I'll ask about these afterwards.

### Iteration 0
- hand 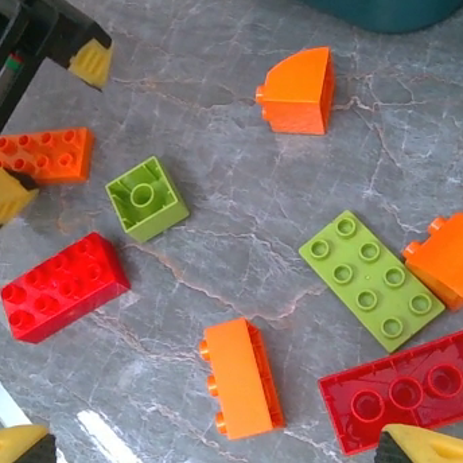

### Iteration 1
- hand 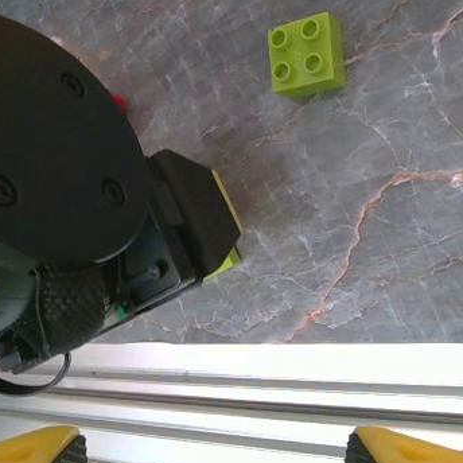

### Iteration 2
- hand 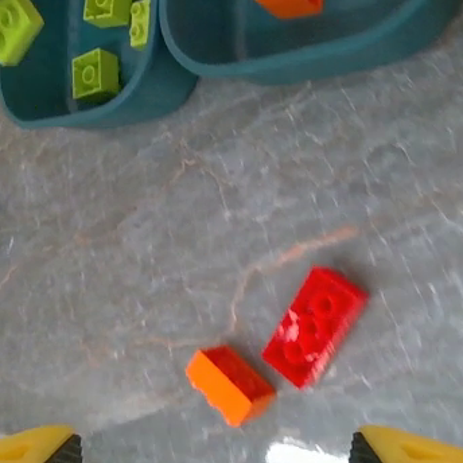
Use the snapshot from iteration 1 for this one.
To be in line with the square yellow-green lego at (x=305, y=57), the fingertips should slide 44 mm right.
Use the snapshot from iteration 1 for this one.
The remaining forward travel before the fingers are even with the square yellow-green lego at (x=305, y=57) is 198 mm.
